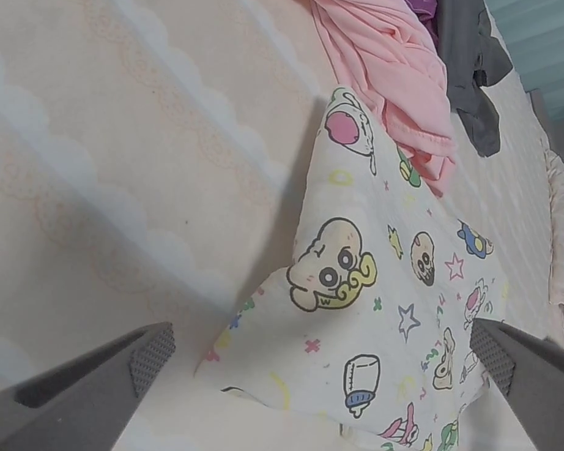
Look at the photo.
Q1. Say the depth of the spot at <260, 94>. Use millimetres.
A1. 183

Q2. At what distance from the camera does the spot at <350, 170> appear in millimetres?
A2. 166

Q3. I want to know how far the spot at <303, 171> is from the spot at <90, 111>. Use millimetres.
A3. 127

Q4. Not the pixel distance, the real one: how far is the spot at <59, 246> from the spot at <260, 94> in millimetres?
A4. 135

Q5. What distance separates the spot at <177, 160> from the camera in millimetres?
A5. 150

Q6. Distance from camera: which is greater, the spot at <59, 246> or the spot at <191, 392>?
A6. spot at <191, 392>

